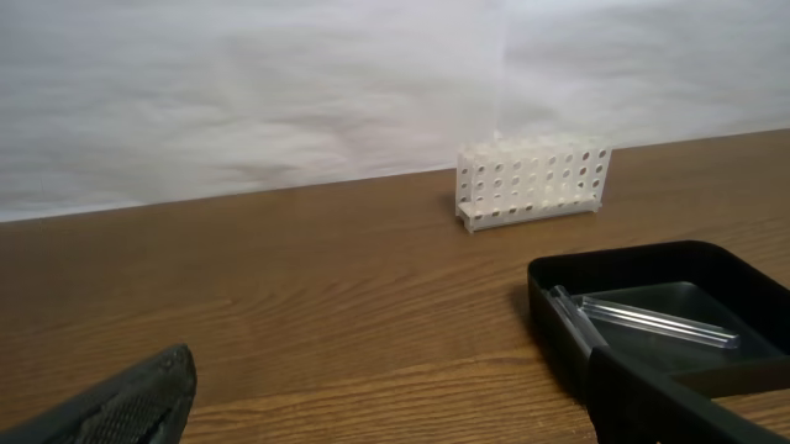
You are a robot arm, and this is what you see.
Longest visible extent of the white rack? ~186 millimeters
would the white rack be more than 200 millimeters across
Return a boolean. false
